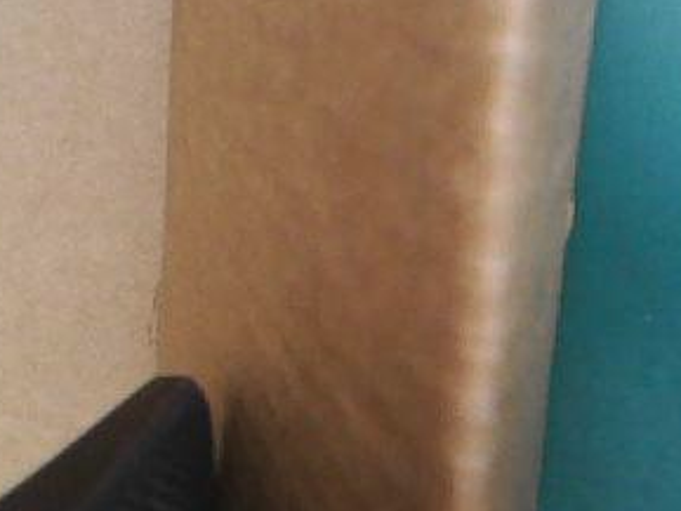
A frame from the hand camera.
[request] How far are point (130, 147) and point (505, 267) from each other? Measure in inches. Number only.
[reply] 4.5
[request] Nearer to camera: point (130, 147), or point (354, 168)?
[reply] point (354, 168)
[request] Check whether the distance from the camera to point (441, 241) is below 5 inches.
[reply] Yes.
